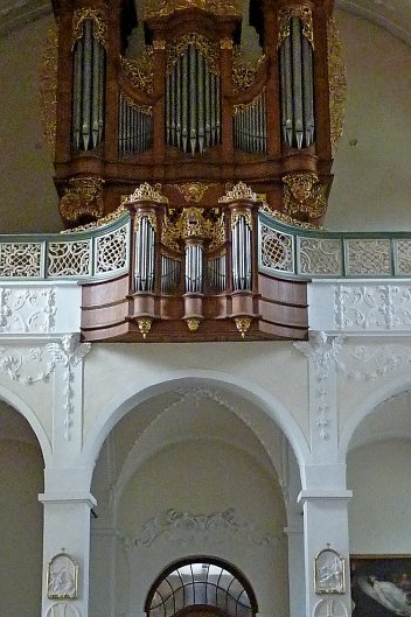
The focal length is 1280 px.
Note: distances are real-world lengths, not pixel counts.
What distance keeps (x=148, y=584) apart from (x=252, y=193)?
25.2 feet

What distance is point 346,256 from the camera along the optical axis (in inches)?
628

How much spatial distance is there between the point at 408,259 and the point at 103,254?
380 cm

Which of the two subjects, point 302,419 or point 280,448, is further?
point 280,448

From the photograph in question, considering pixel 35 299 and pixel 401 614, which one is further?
pixel 401 614

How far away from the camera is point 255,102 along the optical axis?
1765cm

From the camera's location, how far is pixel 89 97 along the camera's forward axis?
57.9 ft

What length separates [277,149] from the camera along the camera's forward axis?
17240 millimetres

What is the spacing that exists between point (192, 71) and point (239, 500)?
708 cm

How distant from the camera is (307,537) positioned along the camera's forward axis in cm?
1520

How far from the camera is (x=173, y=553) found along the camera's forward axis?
20.5 meters

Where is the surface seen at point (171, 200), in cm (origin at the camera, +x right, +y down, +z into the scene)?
(-46, -144, 1688)

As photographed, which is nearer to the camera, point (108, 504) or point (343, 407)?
point (343, 407)

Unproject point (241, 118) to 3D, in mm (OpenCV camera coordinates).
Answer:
(491, -2623, 17553)

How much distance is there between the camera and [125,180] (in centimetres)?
1723

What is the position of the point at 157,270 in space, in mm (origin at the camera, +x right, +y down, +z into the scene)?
(-577, -459, 15167)

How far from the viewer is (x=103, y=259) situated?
15.7 m

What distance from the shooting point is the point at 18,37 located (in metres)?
20.6

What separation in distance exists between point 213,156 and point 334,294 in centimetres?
284

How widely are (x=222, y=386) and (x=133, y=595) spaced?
586cm

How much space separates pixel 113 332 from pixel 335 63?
5.57 m
